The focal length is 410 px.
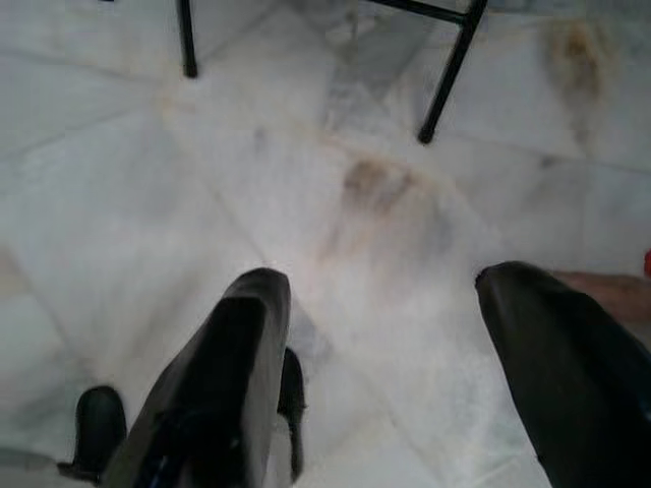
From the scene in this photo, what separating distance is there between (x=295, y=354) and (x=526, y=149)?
541 mm

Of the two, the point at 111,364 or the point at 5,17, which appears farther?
the point at 5,17

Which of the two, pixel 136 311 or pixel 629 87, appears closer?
pixel 136 311

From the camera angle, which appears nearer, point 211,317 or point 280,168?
point 211,317

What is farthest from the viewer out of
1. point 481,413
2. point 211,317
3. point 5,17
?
point 5,17

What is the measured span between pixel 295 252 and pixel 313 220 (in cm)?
6.1

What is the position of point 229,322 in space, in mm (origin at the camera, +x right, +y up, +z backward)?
(-16, -13, -68)

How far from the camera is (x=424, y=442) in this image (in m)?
0.62

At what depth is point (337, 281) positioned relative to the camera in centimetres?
66.1

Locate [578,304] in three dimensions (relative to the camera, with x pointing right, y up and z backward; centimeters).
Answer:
(4.4, -1.1, -7.1)

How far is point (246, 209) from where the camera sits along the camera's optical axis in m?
0.68

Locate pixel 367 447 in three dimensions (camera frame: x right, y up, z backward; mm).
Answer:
(65, -314, -625)

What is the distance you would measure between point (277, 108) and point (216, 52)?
6.30 inches

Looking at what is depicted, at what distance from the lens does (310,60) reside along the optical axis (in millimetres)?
725

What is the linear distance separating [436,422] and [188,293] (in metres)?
0.44

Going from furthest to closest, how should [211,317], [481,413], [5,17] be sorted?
[5,17] > [481,413] > [211,317]

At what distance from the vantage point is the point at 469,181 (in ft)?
2.27

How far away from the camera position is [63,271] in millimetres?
665

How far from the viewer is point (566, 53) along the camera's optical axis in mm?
819

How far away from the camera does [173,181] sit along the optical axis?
2.249ft

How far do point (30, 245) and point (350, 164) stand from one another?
547 millimetres

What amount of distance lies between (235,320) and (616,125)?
98.2cm

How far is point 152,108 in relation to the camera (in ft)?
2.33
